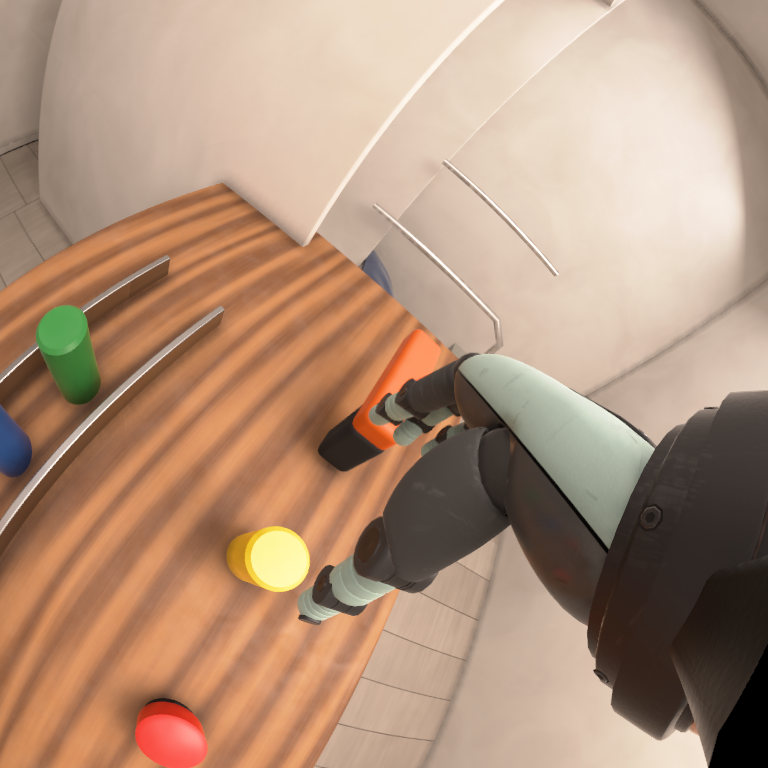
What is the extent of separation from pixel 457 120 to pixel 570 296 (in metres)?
1.05

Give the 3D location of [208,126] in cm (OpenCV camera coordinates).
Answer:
(-36.1, -53.0, 46.8)

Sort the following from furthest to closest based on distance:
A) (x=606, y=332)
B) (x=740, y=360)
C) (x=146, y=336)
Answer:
(x=606, y=332) > (x=740, y=360) > (x=146, y=336)

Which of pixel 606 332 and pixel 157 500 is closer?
pixel 157 500

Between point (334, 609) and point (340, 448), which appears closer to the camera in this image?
point (334, 609)

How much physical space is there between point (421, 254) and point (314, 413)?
149.6 centimetres

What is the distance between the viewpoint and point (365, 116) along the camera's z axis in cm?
39.5

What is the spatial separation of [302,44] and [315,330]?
50.7cm

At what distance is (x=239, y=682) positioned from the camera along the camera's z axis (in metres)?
0.22

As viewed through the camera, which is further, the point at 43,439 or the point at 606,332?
the point at 606,332

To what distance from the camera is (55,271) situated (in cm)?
28.1

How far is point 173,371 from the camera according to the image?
35.1 centimetres

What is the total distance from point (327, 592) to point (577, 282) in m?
1.79

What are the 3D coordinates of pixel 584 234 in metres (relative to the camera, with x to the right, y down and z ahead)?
(0.969, -0.722, 1.286)

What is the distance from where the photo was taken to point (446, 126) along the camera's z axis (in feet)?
3.18

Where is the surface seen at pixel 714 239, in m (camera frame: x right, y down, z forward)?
(1.637, -0.716, 0.937)

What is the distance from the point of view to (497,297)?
1.69 metres

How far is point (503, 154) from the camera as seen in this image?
3.964 ft

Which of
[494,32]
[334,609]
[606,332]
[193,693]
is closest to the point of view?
[334,609]

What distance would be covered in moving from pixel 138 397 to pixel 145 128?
74.9 centimetres

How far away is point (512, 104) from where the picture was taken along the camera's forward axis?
1030 mm

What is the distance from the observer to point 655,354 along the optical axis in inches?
57.40

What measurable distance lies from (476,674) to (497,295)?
189.7 cm
